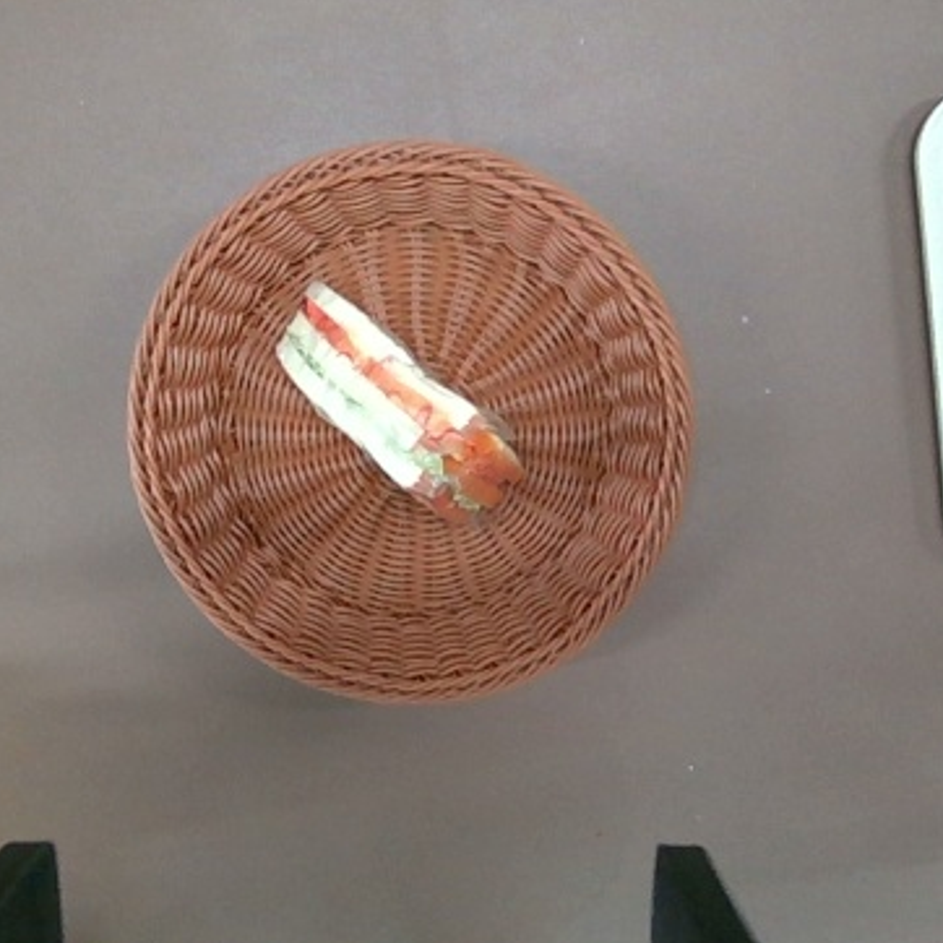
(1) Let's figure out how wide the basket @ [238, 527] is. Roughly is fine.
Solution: 291 millimetres.
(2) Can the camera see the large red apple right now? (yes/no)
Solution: No.
